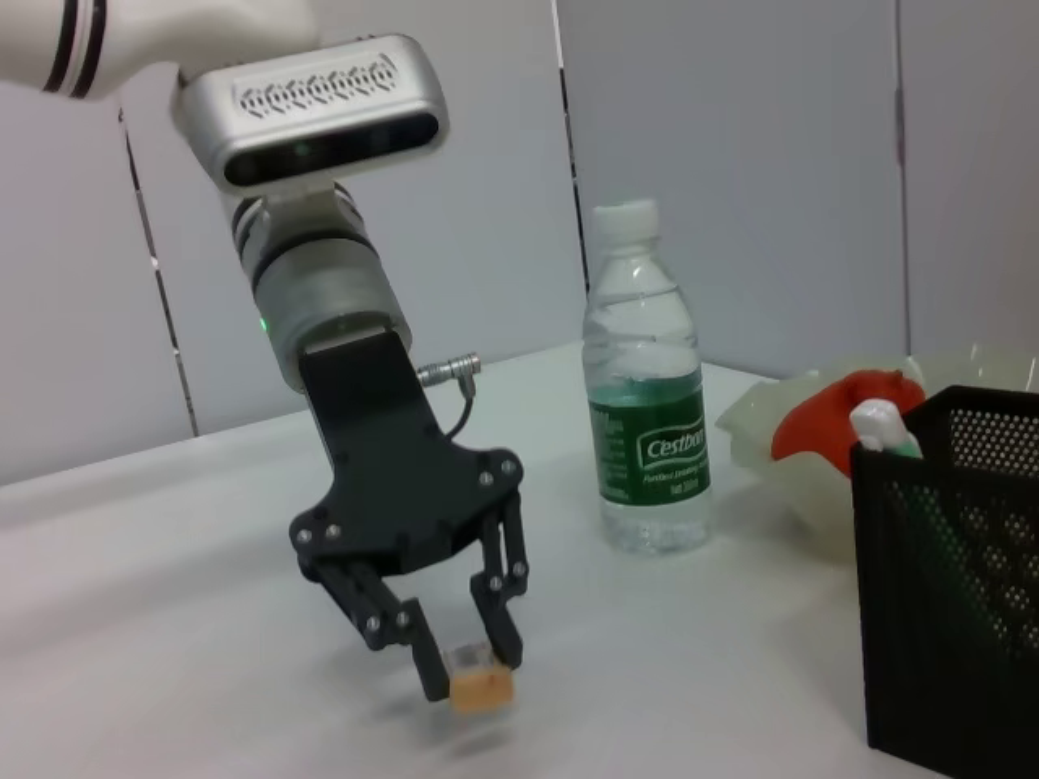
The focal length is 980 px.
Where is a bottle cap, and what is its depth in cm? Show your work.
Location: (629, 223)
Edge pixels: (598, 228), (658, 218)
Size in pixels = sqrt((658 - 598)**2 + (228 - 218)**2) = 61 px
Real size ~ 3.0 cm
Distance from the camera = focal length * real size / size in pixels = 980 * 3.0 / 61 = 48.2 cm
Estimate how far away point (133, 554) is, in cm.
61.9
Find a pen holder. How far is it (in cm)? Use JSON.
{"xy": [947, 520], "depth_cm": 29.5}
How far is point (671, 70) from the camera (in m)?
0.820
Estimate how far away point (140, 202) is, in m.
0.840
